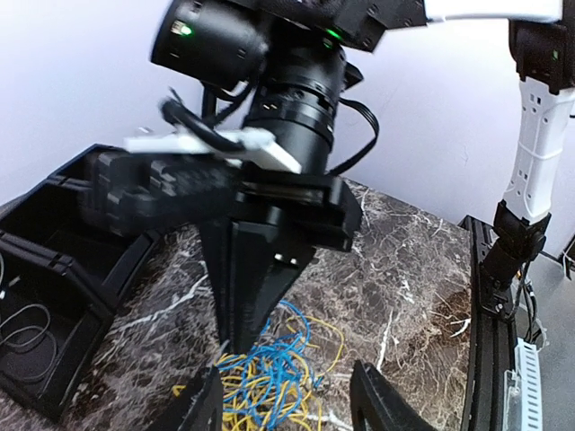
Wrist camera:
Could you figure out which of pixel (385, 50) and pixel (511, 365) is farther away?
Pixel (385, 50)
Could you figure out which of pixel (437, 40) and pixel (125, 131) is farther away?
Pixel (125, 131)
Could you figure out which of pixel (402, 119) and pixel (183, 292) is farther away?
Pixel (402, 119)
